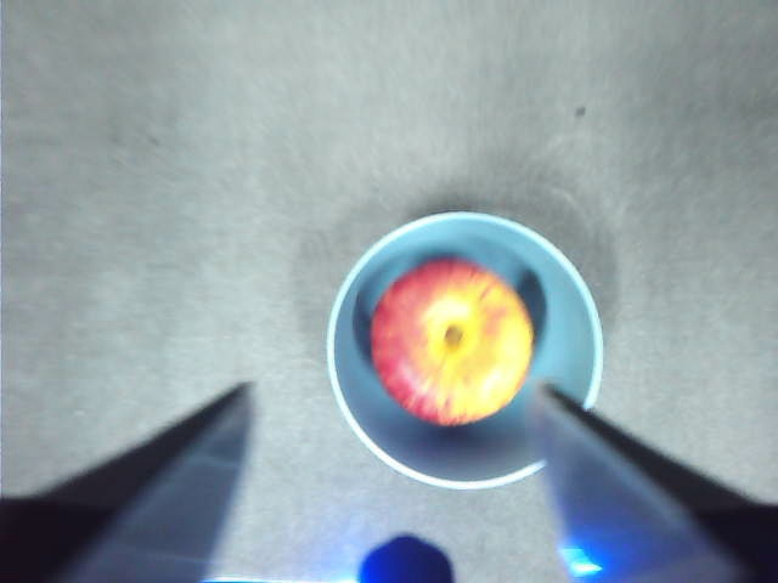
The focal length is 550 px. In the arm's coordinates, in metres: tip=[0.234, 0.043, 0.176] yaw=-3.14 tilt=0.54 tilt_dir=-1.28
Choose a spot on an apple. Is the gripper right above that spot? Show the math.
Apple: pixel (452, 333)
Going straight down, the gripper lands at: (435, 385)
Error right in the image ~ 0.007 m
Error up in the image ~ 0.022 m
Image right, in the arm's axes = (cos(yaw), sin(yaw)) = (cos(-3.14), sin(-3.14)) = (-1.000, -0.002)
Image up, in the arm's axes = (-sin(yaw), cos(yaw)) = (0.002, -1.000)
Move = error right * image right + error up * image up = 0.007 * (-1.000, -0.002) + 0.022 * (0.002, -1.000) = (-0.007, -0.022) m
New position = tip + move = (0.234, 0.043) + (-0.007, -0.022) = (0.227, 0.021) m
Length of the move = sqrt((-0.007)**2 + (-0.022)**2) = 0.023 m
Lined up (within 0.02 m)? 0.023 >= 0.02, so no
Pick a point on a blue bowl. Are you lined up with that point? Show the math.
Blue bowl: pixel (488, 452)
Going straight down, the gripper lands at: (435, 385)
Error right in the image ~ 0.021 m
Error up in the image ~ -0.031 m
Image right, in the arm's axes = (cos(yaw), sin(yaw)) = (cos(-3.14), sin(-3.14)) = (-1.000, -0.002)
Image up, in the arm's axes = (-sin(yaw), cos(yaw)) = (0.002, -1.000)
Move = error right * image right + error up * image up = 0.021 * (-1.000, -0.002) + (-0.031) * (0.002, -1.000) = (-0.021, 0.031) m
New position = tip + move = (0.234, 0.043) + (-0.021, 0.031) = (0.213, 0.074) m
Length of the move = sqrt((-0.021)**2 + 0.031**2) = 0.037 m
Lined up (within 0.02 m)? 0.037 >= 0.02, so no
